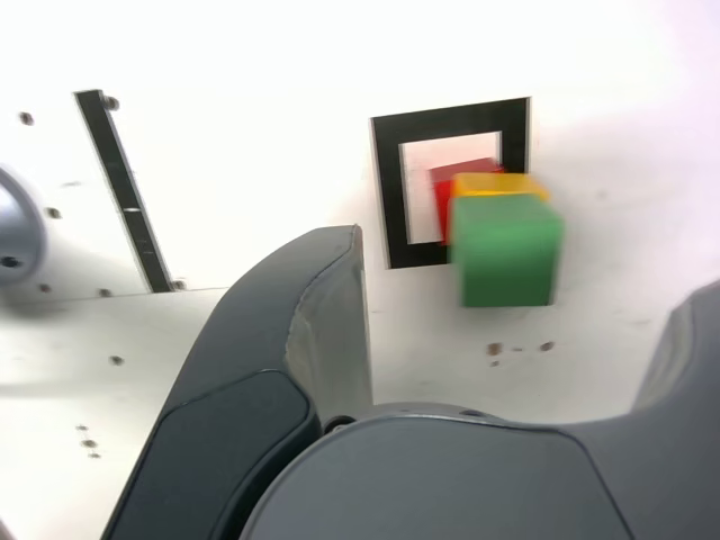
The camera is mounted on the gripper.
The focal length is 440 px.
The point at <414, 290> lies at roughly 32.8 cm from the camera.
When the point at <205, 280> and the point at <100, 469> are compared by camera distance, the farther is the point at <100, 469>.
The Euclidean distance from the point at <385, 156> to the point at <624, 255> measures 18.0 cm.
distance from the point at <100, 469> to the point at <163, 208> is roughly 30.5 cm
Along the camera's viewing axis, the point at <624, 255> is 30.2 cm out.
The point at <414, 290> and the point at <205, 280> are 16.0 cm apart.
The distance from the camera to the point at <163, 208> comes out to 31.5 cm.
The point at <341, 144> sits 28.6 cm from the camera.
